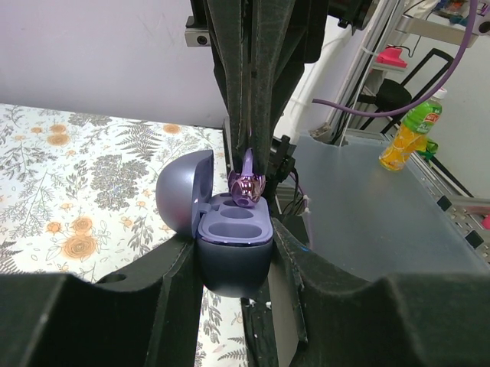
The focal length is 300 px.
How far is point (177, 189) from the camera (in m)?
0.10
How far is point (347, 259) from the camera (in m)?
0.53
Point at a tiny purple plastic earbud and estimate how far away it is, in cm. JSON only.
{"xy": [246, 185], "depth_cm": 12.9}
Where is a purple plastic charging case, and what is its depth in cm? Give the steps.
Position in the image: (232, 235)
Edge pixels: (180, 157), (262, 284)
Apparent size = √((262 − 180)² + (284 − 157)²) = 151 px
True size ≈ 5.4 cm
Depth = focal length × true size ÷ apparent size = 300 × 5.4 ÷ 151 = 10.7 cm
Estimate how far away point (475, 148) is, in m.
1.97
